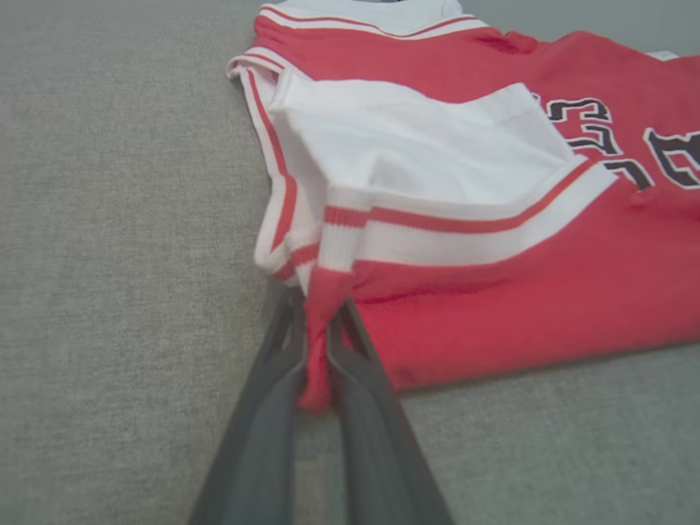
What depth does the camera see the spot at [32, 112] at in centimetres? Reply in plain English. 15.7 centimetres, roughly.
Depth of the spot at [151, 139] from the viewer in centimetres? Reply in plain English. The depth is 15.9 centimetres.
Okay, the spot at [159, 327] versus the spot at [227, 247]: which one's closer to the camera? Reply in plain English. It looks like the spot at [159, 327] is nearer.
Okay, the spot at [503, 4] versus the spot at [314, 82]: which one's closer to the camera? Reply in plain English. It's the spot at [314, 82].
i need the depth for the spot at [596, 178]
Use centimetres. Reply in plain English. That's 16.6 centimetres.
